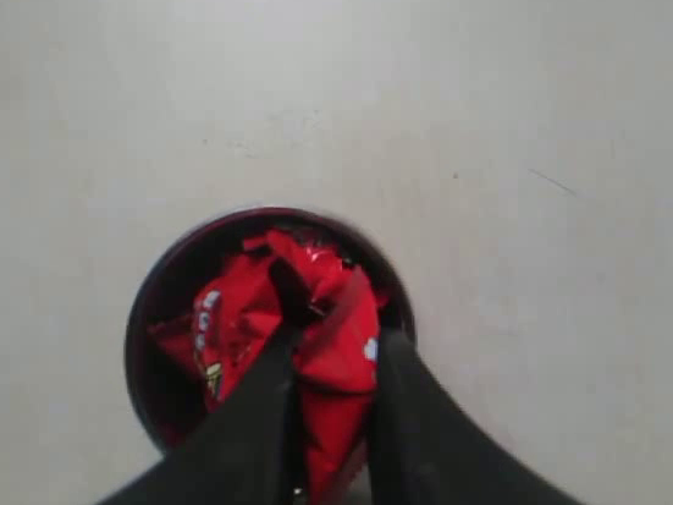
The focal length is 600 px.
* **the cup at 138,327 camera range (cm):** 14.4
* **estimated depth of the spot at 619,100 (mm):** 225
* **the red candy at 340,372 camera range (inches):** 4.0
